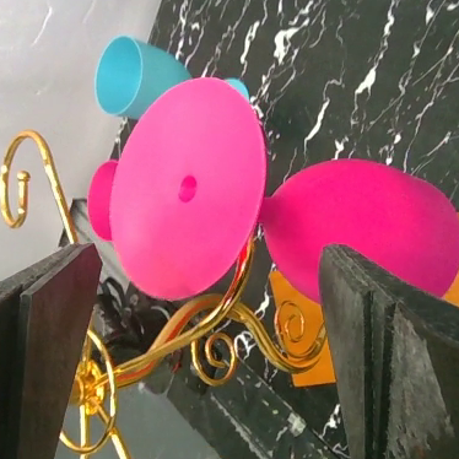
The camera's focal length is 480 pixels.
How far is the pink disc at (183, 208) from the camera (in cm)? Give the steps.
Real span ≈ 7.3 cm
Endpoints: (164, 297), (213, 78)
Span in the image = √((213 - 164)² + (297 - 78)²) = 224 px
Depth = focal length × real span / span in the image = 480 × 7.3 / 224 = 15.6 cm
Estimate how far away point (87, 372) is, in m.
0.219
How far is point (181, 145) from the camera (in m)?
0.167
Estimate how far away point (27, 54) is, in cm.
67.0
